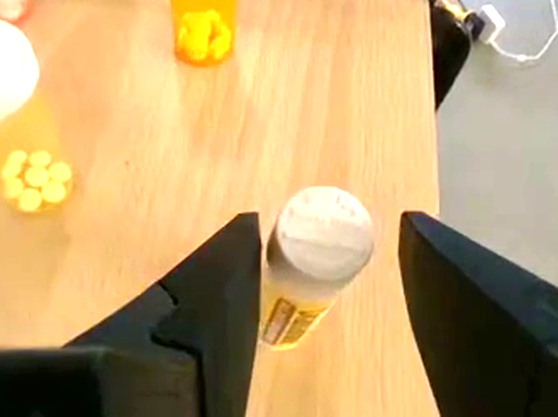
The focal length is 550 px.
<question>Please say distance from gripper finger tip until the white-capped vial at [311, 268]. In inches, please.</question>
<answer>0.4 inches</answer>
